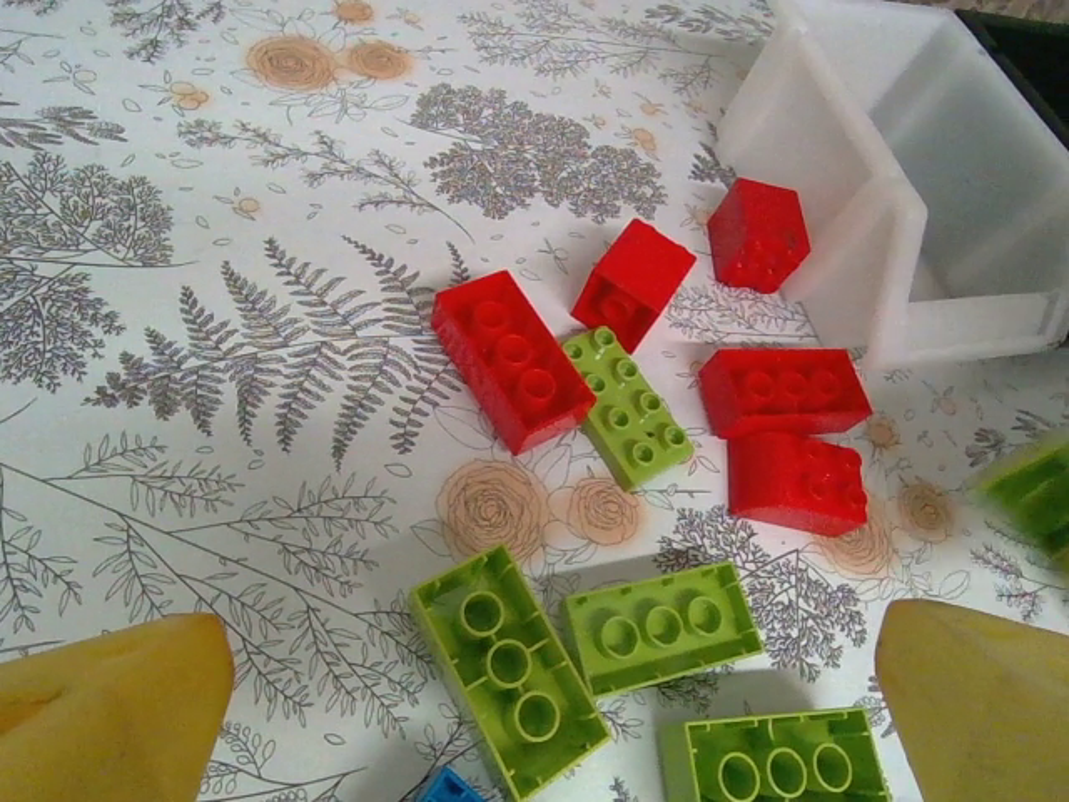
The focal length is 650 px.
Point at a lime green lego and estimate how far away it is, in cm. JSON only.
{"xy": [510, 672], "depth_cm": 19.0}
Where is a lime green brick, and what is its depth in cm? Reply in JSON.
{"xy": [677, 625], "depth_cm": 21.4}
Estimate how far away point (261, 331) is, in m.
0.238
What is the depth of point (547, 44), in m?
0.367
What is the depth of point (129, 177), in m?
0.254
